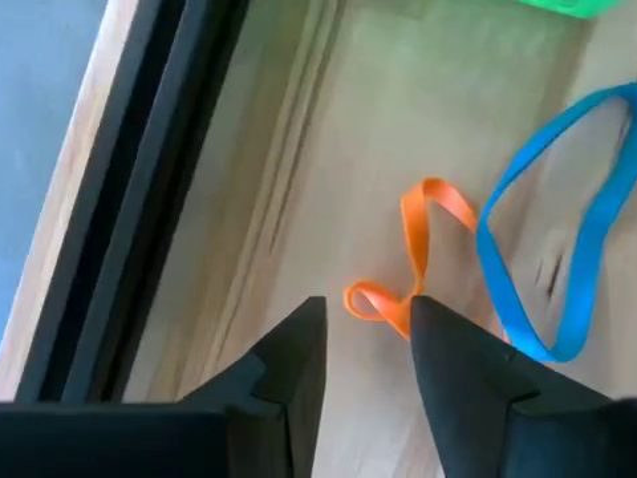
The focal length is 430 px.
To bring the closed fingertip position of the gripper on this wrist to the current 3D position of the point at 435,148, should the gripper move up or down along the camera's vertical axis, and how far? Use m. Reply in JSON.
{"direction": "up", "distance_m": 0.045}

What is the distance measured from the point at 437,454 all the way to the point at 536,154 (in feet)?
0.284

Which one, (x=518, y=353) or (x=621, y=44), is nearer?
(x=518, y=353)

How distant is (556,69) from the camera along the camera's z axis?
0.113m

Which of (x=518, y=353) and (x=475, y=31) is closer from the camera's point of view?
(x=518, y=353)

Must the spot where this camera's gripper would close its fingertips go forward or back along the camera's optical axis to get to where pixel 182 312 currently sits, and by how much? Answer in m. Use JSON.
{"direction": "forward", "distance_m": 0.021}

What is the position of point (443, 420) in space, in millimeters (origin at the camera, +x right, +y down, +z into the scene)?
(24, 35, 82)

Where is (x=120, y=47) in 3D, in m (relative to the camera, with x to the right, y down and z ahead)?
(-0.052, -0.050, 0.115)

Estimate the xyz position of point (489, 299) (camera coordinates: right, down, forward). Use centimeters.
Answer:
(4.6, 1.6, 11.5)

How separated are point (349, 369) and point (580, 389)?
6.9 cm

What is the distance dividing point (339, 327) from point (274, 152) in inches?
2.12

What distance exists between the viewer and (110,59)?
0.379 feet

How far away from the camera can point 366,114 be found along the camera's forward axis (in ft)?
0.399

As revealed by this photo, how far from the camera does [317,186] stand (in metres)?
0.124

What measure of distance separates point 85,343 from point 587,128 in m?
0.145

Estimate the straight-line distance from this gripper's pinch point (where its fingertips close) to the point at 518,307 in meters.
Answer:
0.038

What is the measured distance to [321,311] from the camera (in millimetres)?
95

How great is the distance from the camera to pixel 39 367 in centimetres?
11.6

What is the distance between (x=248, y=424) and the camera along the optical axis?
0.040 metres

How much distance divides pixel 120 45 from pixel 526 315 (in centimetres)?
12.8

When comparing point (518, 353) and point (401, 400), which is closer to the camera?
point (518, 353)

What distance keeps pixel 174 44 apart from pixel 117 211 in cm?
4.6

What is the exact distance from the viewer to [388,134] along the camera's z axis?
12.1 cm

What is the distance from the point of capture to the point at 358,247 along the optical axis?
12.1 cm

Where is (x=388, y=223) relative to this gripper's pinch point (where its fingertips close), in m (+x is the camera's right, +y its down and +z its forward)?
(0.005, -0.024, 0.011)
